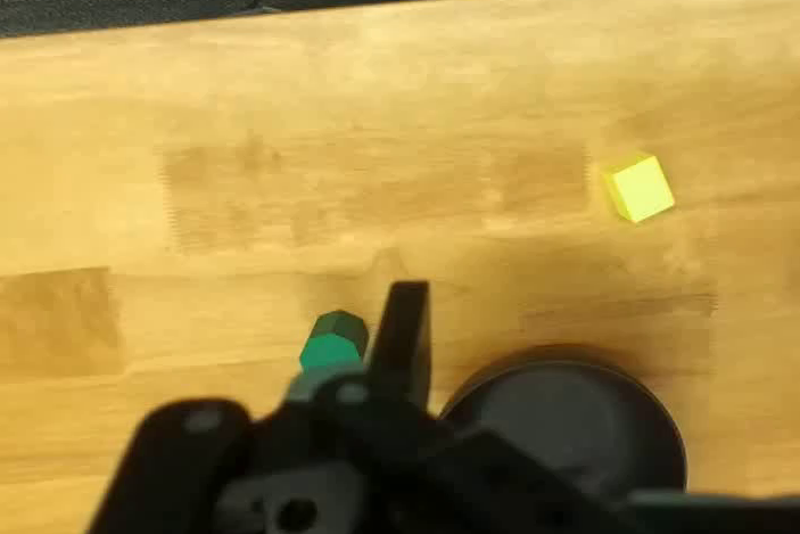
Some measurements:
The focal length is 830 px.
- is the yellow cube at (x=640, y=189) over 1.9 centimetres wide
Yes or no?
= Yes.
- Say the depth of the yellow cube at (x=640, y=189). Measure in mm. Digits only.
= 520
